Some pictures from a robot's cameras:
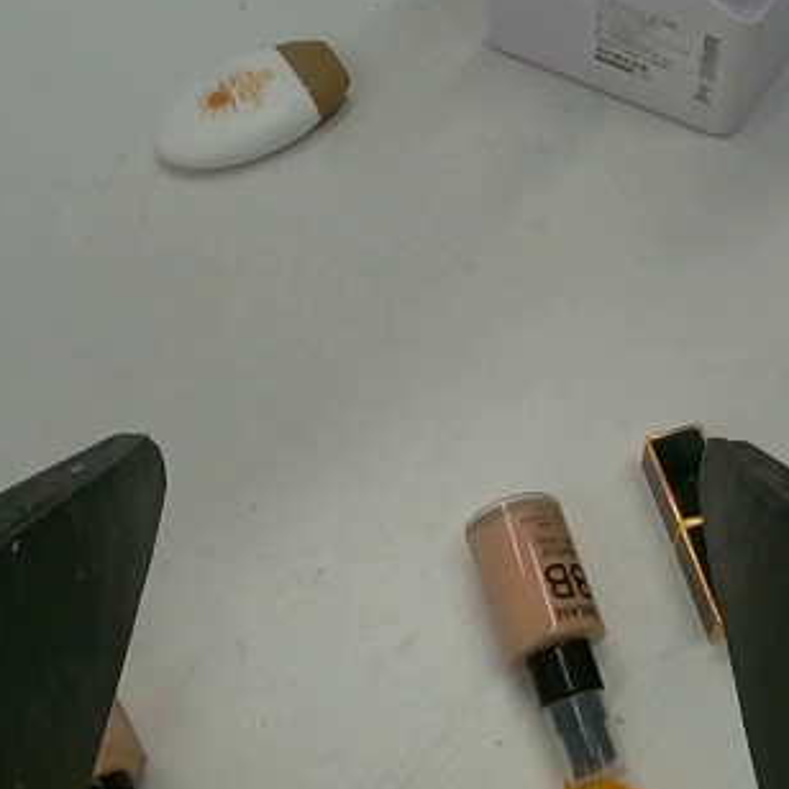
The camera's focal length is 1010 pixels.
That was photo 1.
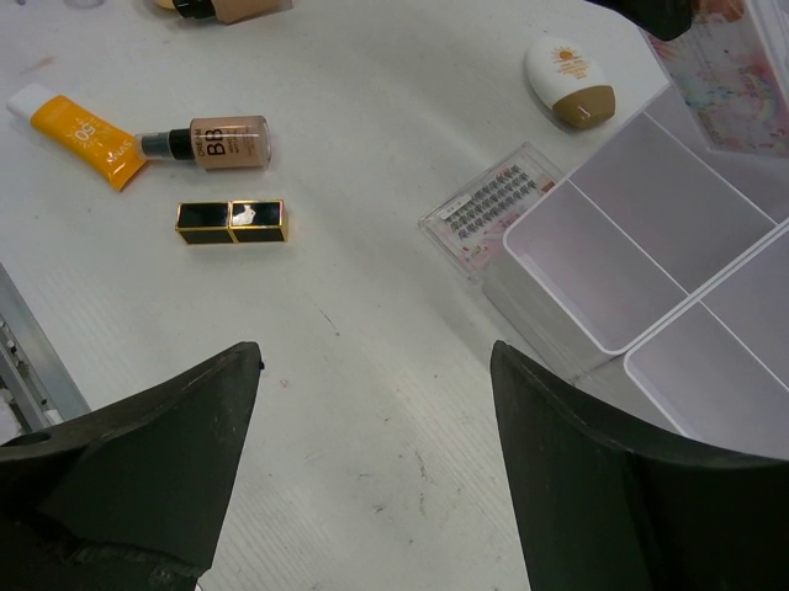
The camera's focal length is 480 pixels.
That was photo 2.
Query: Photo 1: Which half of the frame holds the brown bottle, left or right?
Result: right
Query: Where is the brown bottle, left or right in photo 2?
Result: left
